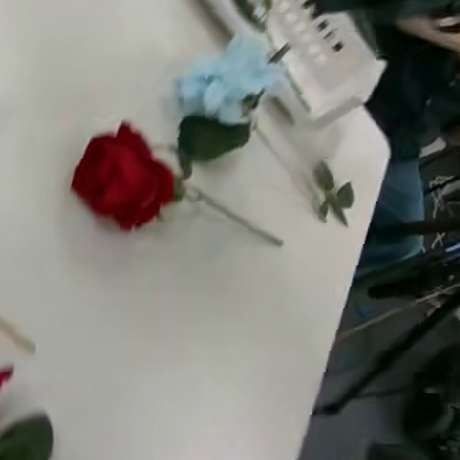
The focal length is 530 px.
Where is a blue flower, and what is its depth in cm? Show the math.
Pixel: (223, 90)
Opposite edges: (191, 114), (266, 58)
Apparent span = √((266 − 191)² + (114 − 58)²) = 94 px
True span ≈ 10.9 cm
Distance from the camera = focal length × true span ÷ apparent span = 530 × 10.9 ÷ 94 = 61.5 cm
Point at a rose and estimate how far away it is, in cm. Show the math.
Pixel: (120, 176)
Opposite edges: (88, 144), (157, 213)
Apparent span = √((157 − 88)² + (213 − 144)²) = 98 px
True span ≈ 8.6 cm
Distance from the camera = focal length × true span ÷ apparent span = 530 × 8.6 ÷ 98 = 46.5 cm
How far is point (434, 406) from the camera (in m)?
2.214
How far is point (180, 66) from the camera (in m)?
0.699
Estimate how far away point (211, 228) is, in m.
0.582
